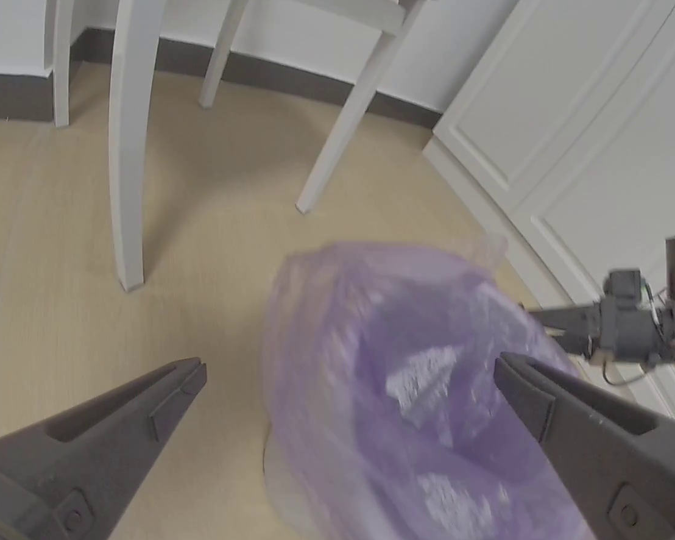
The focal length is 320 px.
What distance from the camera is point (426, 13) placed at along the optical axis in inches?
30.91

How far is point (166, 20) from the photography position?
556 millimetres

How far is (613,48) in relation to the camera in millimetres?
474

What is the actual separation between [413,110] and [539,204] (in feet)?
2.172

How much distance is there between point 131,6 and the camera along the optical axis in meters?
0.130

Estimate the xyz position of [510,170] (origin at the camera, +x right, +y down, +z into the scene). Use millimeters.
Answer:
(490, -265, 788)

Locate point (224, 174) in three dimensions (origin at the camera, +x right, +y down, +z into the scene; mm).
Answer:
(-215, -176, 558)

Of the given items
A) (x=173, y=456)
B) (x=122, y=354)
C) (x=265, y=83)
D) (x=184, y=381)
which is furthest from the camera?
(x=265, y=83)

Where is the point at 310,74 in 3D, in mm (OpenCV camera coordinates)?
(-86, -593, 843)

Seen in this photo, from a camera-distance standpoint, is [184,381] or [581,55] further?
[581,55]

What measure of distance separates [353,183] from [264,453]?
23.03 inches

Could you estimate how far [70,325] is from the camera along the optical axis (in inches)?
11.91

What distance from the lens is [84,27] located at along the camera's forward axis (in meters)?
0.462

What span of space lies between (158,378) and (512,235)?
93.2cm

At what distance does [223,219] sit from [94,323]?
0.253 m

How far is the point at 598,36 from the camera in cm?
49.2

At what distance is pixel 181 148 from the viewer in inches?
21.42

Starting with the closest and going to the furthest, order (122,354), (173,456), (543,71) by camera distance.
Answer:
(173,456) < (122,354) < (543,71)

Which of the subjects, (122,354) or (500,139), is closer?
(122,354)

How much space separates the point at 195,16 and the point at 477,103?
0.841 metres

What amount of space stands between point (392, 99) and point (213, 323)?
102.5 cm

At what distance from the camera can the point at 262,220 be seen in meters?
0.536

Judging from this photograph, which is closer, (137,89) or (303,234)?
(137,89)
